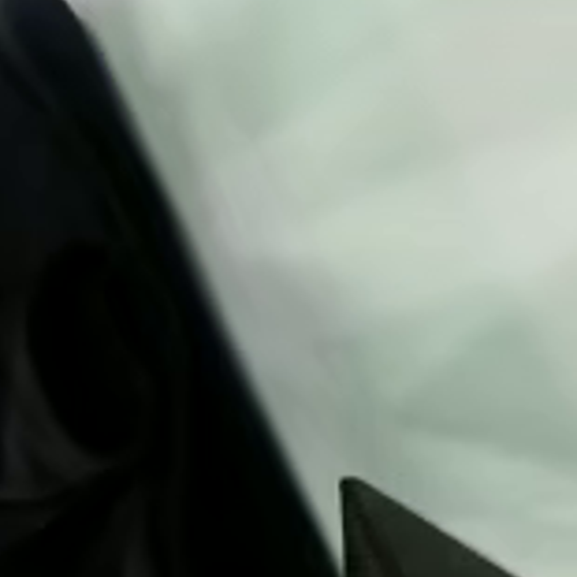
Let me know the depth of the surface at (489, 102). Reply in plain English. About 15.3 cm from the camera.
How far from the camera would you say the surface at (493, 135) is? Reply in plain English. Looks like 15.4 cm.
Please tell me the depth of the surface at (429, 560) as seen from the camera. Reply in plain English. It's roughly 14.7 cm from the lens.
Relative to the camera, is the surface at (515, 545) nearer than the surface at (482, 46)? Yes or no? No.
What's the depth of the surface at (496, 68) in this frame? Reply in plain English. It's about 15.1 cm away.
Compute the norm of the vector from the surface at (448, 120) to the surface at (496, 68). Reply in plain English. approx 1.2 cm
